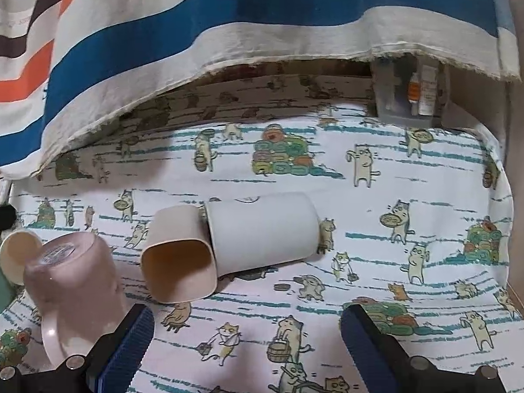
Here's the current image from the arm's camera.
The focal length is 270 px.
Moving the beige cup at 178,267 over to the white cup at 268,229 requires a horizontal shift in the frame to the right.
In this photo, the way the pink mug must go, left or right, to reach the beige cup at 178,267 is right.
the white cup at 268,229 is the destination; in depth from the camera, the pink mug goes farther
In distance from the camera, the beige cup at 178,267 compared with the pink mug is farther.
